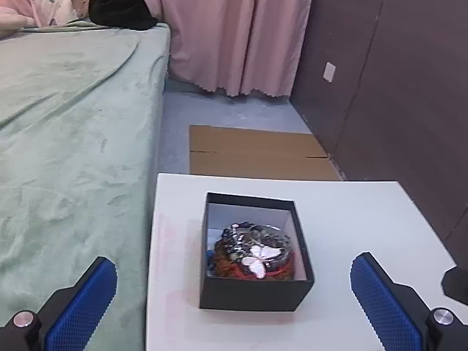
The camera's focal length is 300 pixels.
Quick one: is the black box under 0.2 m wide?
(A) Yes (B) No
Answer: (A)
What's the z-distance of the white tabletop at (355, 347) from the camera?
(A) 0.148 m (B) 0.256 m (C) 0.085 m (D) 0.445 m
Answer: (B)
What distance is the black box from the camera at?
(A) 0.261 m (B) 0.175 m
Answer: (A)
